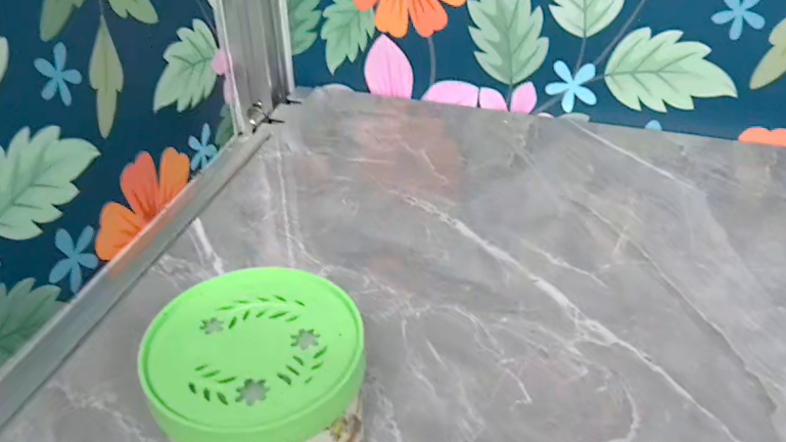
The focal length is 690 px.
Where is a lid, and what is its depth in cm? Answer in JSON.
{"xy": [249, 356], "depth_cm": 21.4}
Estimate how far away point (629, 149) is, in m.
0.42
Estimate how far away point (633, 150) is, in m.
0.42
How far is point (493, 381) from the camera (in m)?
0.27
